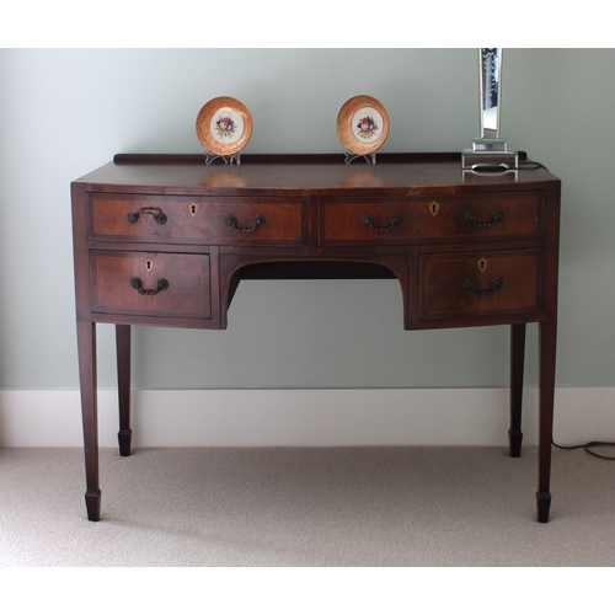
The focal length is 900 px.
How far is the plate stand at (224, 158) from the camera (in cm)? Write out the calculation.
Opposite edges: (205, 158), (240, 159)
Actual size: about 9.8 cm
Apparent size = sqrt((240 - 205)^2 + (159 - 158)^2) = 35 px
Depth = focal length * actual size / apparent size = 900 * 9.8 / 35 = 252.0 cm
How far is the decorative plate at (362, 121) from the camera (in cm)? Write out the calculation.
Opposite edges: (362, 94), (362, 155)
Actual size: about 16.7 cm
Apparent size = 155 - 94 = 61 px
Depth = focal length * actual size / apparent size = 900 * 16.7 / 61 = 246.4 cm
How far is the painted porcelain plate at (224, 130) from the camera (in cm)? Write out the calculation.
Opposite edges: (223, 96), (223, 156)
Actual size: about 16.4 cm
Apparent size = 156 - 96 = 60 px
Depth = focal length * actual size / apparent size = 900 * 16.4 / 60 = 246.0 cm
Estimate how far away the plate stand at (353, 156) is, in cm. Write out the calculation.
Opposite edges: (344, 157), (376, 157)
Actual size: about 8.9 cm
Apparent size = 376 - 344 = 32 px
Depth = focal length * actual size / apparent size = 900 * 8.9 / 32 = 250.3 cm
